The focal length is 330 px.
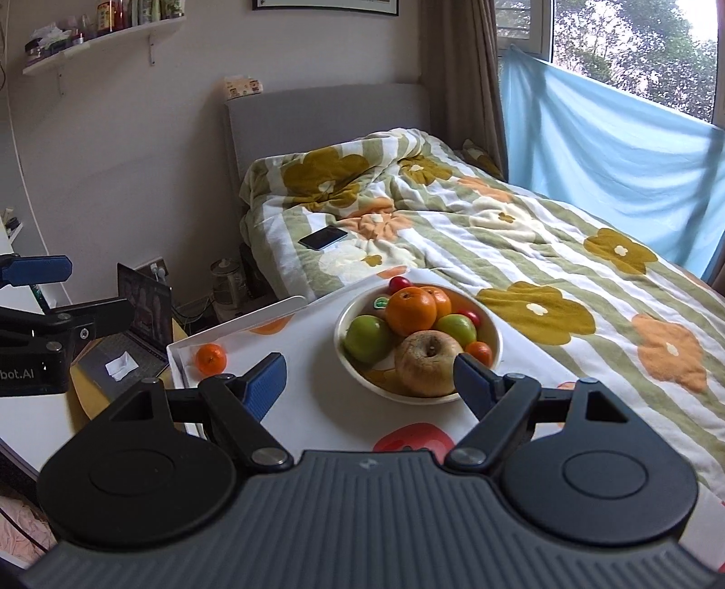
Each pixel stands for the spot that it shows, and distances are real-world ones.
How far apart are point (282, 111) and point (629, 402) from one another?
145.5 centimetres

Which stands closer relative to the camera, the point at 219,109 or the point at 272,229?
the point at 272,229

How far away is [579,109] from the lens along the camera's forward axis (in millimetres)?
1202

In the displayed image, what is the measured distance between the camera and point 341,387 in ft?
1.211

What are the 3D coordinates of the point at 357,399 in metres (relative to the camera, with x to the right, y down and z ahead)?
(-0.010, 0.133, 0.355)

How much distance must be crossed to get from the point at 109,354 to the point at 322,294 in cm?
67.8

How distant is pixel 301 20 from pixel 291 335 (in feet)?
4.559

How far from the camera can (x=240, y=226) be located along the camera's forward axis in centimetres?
140.4

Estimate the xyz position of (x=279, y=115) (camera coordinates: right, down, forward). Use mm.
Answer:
(-347, -649, 1211)

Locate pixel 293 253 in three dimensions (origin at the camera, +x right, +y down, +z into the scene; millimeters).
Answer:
(-205, -71, 935)

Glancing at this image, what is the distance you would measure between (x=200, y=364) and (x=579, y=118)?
170.3 cm

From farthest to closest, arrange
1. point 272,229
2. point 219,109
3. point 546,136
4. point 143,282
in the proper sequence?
point 546,136 > point 219,109 > point 272,229 > point 143,282

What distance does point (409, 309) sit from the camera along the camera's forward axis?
36.1cm

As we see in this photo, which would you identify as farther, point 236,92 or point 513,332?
point 236,92

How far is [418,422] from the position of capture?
1.082 feet

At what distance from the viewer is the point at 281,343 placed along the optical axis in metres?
0.423

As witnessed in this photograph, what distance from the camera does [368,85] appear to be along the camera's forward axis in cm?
140.7

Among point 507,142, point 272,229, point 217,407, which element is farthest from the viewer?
point 507,142

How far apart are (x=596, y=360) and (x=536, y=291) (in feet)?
0.872

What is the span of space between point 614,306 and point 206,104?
154.2 centimetres

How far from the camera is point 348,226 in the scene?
43.11 inches

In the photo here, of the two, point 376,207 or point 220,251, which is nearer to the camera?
point 376,207

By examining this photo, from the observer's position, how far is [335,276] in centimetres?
84.3
